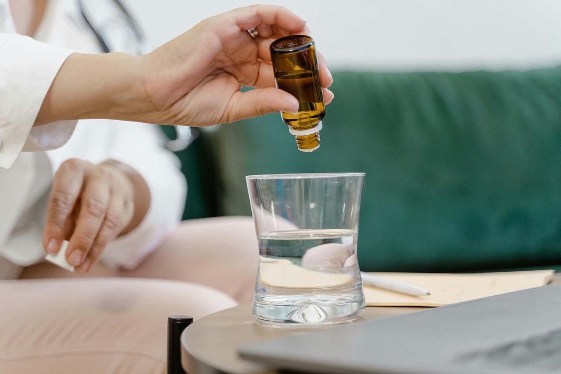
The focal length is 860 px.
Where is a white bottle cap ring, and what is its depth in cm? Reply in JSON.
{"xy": [306, 131], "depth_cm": 57.3}
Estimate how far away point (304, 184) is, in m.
0.491
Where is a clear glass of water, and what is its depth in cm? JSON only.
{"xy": [307, 247], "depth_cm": 49.0}
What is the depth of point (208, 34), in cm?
58.0
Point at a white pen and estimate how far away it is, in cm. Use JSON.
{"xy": [392, 284], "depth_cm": 58.5}
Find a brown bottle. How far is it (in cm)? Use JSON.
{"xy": [300, 87], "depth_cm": 56.4}
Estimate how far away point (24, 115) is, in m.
0.588
